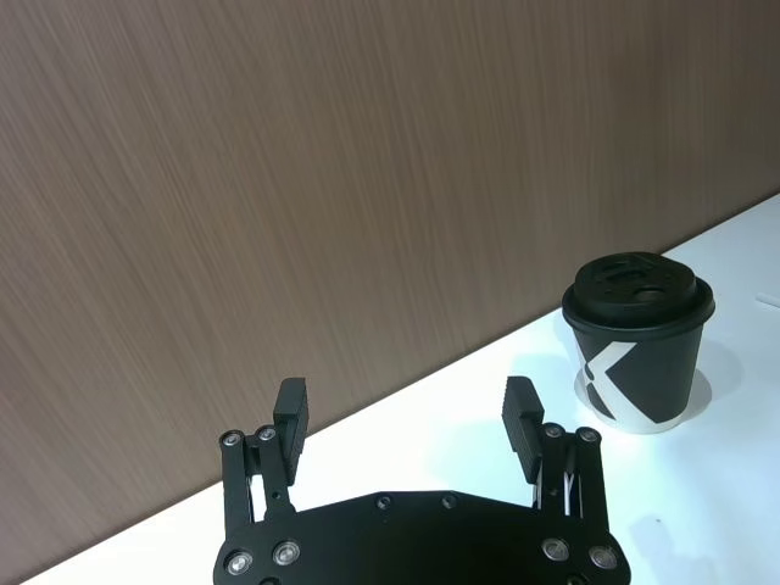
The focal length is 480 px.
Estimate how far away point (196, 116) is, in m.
0.32
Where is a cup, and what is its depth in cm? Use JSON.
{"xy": [638, 307], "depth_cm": 28.7}
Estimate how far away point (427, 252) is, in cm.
42.7
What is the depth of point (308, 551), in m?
0.11
